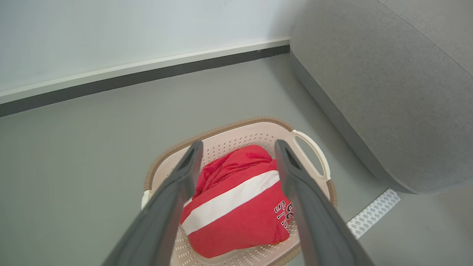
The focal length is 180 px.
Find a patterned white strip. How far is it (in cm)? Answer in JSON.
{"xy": [373, 212], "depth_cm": 42.7}
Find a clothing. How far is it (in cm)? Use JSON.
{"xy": [236, 199], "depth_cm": 32.4}
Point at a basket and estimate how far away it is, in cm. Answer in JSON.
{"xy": [243, 135], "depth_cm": 38.0}
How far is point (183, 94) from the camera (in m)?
0.550
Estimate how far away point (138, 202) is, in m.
0.379
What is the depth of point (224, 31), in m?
0.531
